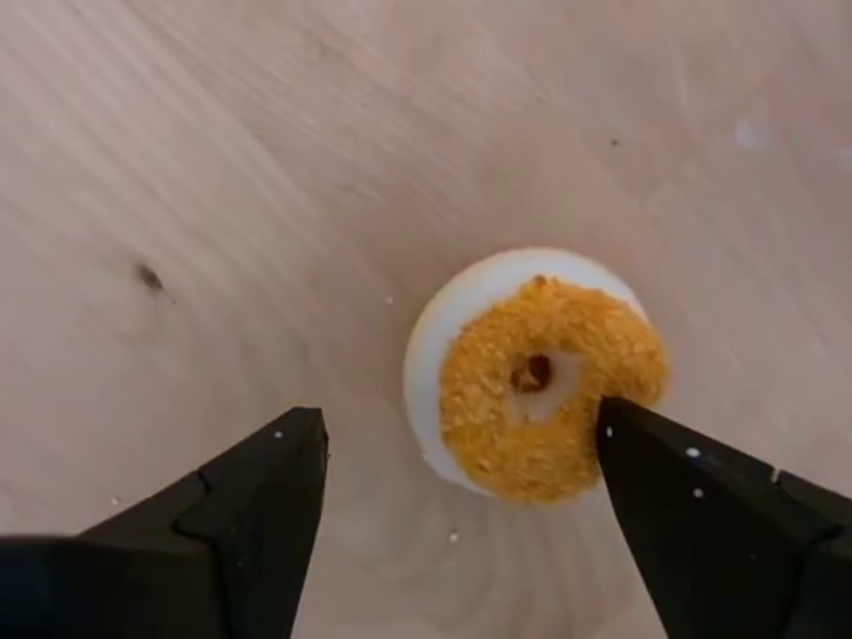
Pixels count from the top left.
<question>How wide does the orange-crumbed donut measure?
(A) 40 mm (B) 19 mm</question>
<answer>A</answer>
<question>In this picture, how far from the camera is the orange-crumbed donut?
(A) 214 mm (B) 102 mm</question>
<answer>B</answer>
